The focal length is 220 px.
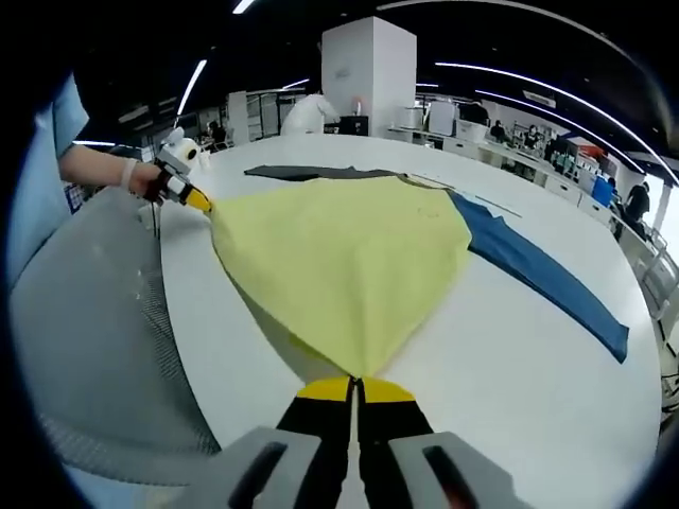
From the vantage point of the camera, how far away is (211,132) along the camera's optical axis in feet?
12.654

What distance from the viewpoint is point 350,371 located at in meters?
0.141

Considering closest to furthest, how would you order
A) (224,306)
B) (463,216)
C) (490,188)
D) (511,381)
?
(511,381), (224,306), (463,216), (490,188)

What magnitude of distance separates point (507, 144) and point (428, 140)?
9.565 feet

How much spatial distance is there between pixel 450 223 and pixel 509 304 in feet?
0.507

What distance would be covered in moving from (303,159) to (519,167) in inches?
185.81

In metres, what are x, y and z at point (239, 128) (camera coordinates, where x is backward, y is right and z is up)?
(-4.499, -3.000, 3.840)

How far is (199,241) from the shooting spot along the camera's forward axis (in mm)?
282

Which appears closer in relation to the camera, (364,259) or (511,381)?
(511,381)

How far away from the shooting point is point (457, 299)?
0.197 meters

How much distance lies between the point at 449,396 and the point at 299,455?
0.394 ft

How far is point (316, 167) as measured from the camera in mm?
565

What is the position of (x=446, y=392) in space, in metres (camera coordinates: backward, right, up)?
(-0.129, 0.065, -0.083)

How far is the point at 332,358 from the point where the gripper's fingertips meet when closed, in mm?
33

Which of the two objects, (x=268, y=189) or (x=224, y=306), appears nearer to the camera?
(x=224, y=306)

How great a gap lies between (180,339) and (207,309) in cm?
4.2

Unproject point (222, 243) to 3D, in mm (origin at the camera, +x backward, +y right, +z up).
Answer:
(-265, -175, 40)

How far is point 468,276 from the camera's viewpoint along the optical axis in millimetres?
222

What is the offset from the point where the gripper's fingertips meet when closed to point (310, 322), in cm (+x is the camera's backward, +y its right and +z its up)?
(-4.5, -4.4, 1.6)

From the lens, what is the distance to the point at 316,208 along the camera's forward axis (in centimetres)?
33.2

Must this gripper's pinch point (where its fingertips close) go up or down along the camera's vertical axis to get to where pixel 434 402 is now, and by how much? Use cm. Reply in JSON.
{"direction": "down", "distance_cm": 3.2}

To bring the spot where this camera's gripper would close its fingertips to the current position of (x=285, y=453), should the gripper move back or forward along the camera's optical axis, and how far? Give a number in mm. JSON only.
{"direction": "back", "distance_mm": 82}

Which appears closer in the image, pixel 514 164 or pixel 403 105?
pixel 403 105

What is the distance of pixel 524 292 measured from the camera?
0.202 metres

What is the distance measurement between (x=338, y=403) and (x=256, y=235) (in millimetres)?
249

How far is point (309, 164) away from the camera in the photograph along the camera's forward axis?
0.596 meters

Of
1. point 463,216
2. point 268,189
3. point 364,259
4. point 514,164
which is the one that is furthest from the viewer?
point 514,164
